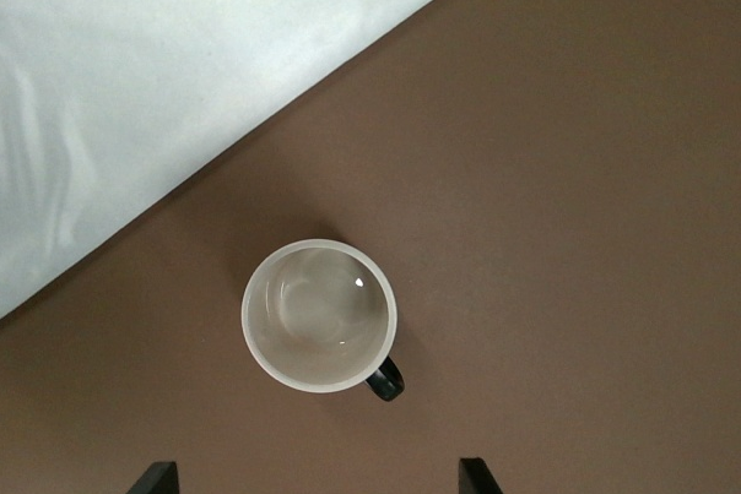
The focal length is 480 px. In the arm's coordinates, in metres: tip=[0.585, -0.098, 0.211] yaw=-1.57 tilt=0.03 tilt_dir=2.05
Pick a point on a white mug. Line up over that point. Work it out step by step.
White mug: pixel (318, 316)
Going straight down, the gripper lands at: (342, 335)
Error right in the image ≈ -0.019 m
Error up in the image ≈ 0.015 m
Image right, in the arm's axes = (cos(yaw), sin(yaw)) = (cos(-1.57), sin(-1.57)) = (0.001, -1.000)
Image up, in the arm's axes = (-sin(yaw), cos(yaw)) = (1.000, 0.001)
Move = error right × image right + error up × image up = -0.019 × (0.001, -1.000) + 0.015 × (1.000, 0.001) = (0.015, 0.019) m
New position = tip + move = (0.585, -0.098) + (0.015, 0.019) = (0.600, -0.079) m
Distance to move = √(0.015² + 0.019²) = 0.024 m
Lined up before moving (within 0.02 m)? 0.024 ≥ 0.02, so no
